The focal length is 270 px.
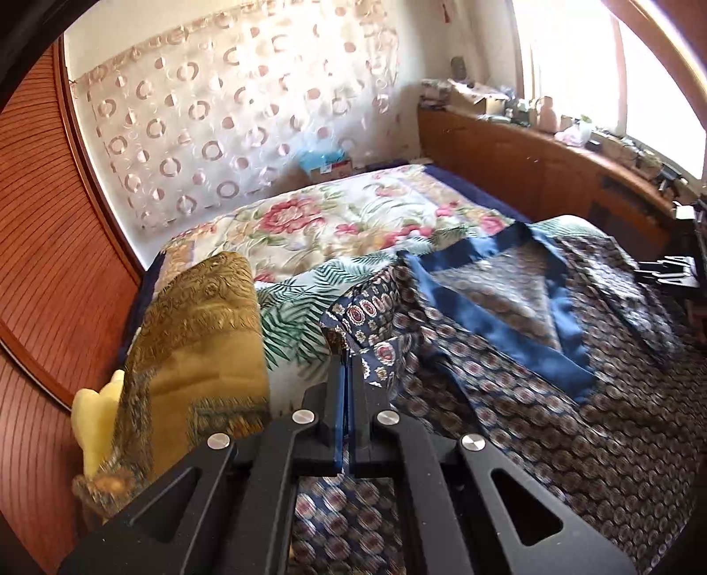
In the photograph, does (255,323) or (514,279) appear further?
(514,279)

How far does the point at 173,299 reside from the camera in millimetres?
244

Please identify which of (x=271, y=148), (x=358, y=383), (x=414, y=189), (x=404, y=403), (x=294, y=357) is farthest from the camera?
(x=271, y=148)

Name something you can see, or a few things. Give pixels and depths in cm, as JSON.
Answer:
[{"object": "patterned shirt", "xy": [530, 398], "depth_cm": 16.4}]

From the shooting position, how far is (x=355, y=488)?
157 mm

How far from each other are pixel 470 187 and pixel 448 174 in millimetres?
174

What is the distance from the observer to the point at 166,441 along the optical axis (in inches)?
5.77

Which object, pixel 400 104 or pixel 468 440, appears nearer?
pixel 468 440

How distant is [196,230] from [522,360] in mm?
1208

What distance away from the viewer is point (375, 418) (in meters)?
0.076

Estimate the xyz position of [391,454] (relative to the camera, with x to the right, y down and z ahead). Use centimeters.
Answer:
(1.2, 4.3, 6.6)

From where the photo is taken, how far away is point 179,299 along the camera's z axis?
239 mm

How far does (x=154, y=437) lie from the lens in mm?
150

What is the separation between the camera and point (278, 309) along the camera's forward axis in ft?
0.953

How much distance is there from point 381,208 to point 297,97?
1.110 meters

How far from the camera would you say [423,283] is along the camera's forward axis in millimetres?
251

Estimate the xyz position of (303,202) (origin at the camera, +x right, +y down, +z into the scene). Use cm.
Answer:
(-18.0, -39.5, 107.9)

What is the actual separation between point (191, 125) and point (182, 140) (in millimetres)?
108
